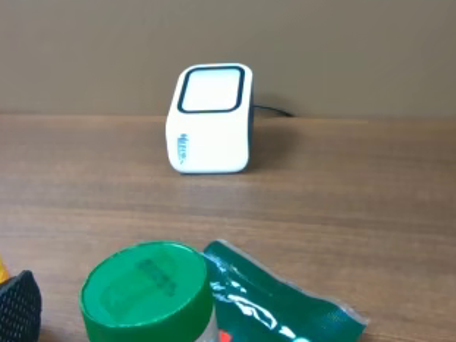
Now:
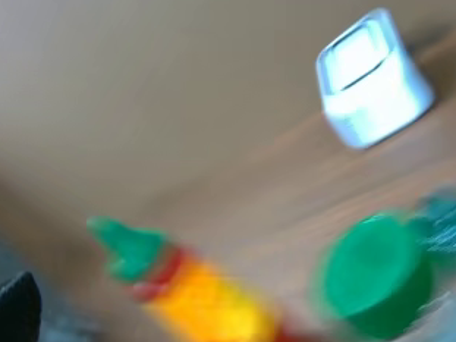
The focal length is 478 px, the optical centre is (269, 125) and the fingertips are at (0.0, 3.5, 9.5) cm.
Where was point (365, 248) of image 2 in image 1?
[157, 268]
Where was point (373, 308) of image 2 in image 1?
[144, 328]
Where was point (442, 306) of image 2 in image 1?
out of view
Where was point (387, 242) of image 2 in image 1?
[182, 273]
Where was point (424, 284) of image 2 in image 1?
[200, 323]
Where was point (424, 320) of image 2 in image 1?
out of view
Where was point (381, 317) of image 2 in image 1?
[147, 340]
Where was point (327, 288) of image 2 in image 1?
[102, 290]
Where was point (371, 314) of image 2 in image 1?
[139, 333]
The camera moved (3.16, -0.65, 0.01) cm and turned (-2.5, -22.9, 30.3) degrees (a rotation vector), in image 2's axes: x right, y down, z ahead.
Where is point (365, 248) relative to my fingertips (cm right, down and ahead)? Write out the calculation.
In image 1: (157, 268)
Lens distortion: small
With the camera's turn undone = (157, 268) rotated by (2.5, 22.9, -30.3) degrees = (425, 235)
Shift in x = 425 - 365 = 60 px
Pixels from centre = 425 - 269 = 156 px
Depth = (focal length × move right - pixels from centre × move ahead) / shift = (478 × 3.16 - 156 × 0.01) / 60 = (1510.48 - 1.56) / 60 = 1508.92 / 60 = 25.1 cm
Right of the camera = (x - centre x) × depth / focal length = (365 - 269) × 25.1 / 478 = 5.0 cm
Down from the camera = (y - centre y) × depth / focal length = (248 - 125) × 25.1 / 478 = 6.5 cm
Offset = (right, down, depth) - fingertips = (5.0, 6.5, 25.1) - (0.0, 3.5, 9.5) = (5.0, 3.0, 15.6) cm
Is that point where the fingertips would close? no
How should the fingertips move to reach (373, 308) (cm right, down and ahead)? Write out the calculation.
In image 1: (144, 328)
Lens distortion: small
With the camera's turn undone = (144, 328) rotated by (2.5, 22.9, -30.3) degrees = (445, 293)
Shift in x = 445 - 373 = 72 px
Pixels from centre = 445 - 269 = 176 px
Depth = (focal length × move right - pixels from centre × move ahead) / shift = (478 × 3.16 - 176 × 0.01) / 72 = (1510.48 - 1.76) / 72 = 1508.72 / 72 = 21.0 cm
Right of the camera = (x - centre x) × depth / focal length = (373 - 269) × 21.0 / 478 = 4.6 cm
Down from the camera = (y - centre y) × depth / focal length = (308 - 125) × 21.0 / 478 = 8.0 cm
Offset = (right, down, depth) - fingertips = (4.6, 8.0, 21.0) - (0.0, 3.5, 9.5) = (4.6, 4.5, 11.5) cm
Is that point where the fingertips would close? no
